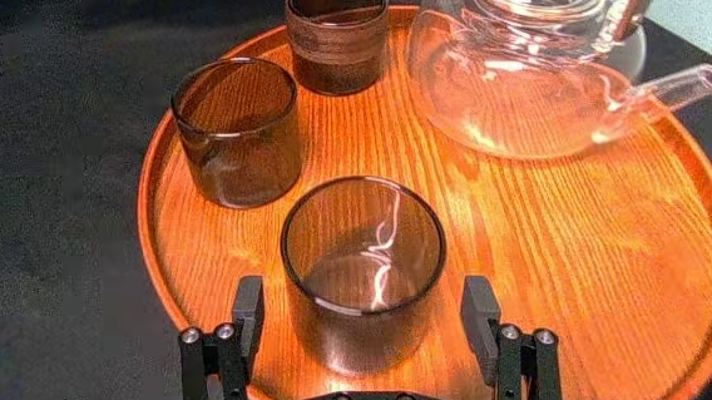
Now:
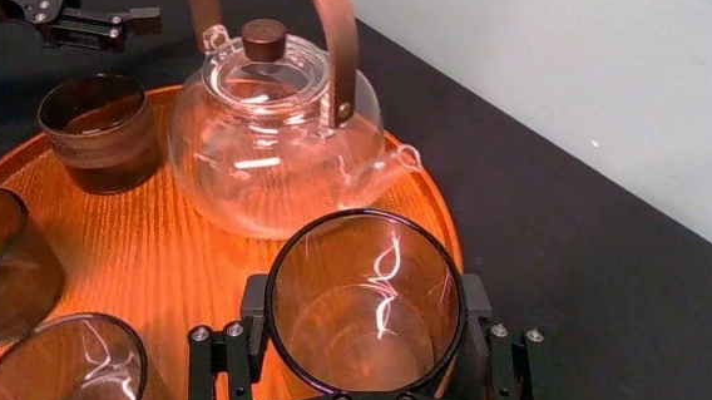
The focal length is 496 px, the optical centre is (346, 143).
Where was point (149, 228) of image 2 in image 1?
[376, 131]
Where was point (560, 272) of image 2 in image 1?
out of view
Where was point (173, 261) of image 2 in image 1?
[402, 163]
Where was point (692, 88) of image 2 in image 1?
out of view
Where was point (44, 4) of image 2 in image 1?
out of view
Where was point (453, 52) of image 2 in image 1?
[687, 5]
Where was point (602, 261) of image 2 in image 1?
out of view
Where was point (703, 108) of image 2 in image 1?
out of view
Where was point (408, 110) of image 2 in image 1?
hidden
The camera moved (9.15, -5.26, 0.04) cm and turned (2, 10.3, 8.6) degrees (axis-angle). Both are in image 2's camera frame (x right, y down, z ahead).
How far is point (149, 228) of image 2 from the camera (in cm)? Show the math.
Same point in image 1: (376, 131)
Lens distortion: small
With the camera's turn undone = (376, 131) rotated by (-2, -10.3, -8.6) degrees = (286, 151)
Disparity in x = 286 − 149 = 137 px
Pixels from centre = 286 − 346 = -60 px
Depth = (focal length × move right − pixels from centre × move ahead) / disparity = (496 × 9.15 − (-60) × 0.04) / 137 = (4538.4 − (-2.4)) / 137 = 4540.8 / 137 = 33.1 cm
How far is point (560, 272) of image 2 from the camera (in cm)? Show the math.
Same point in image 1: out of view, so can't triangulate
Estimated depth ≈ 31.5 cm
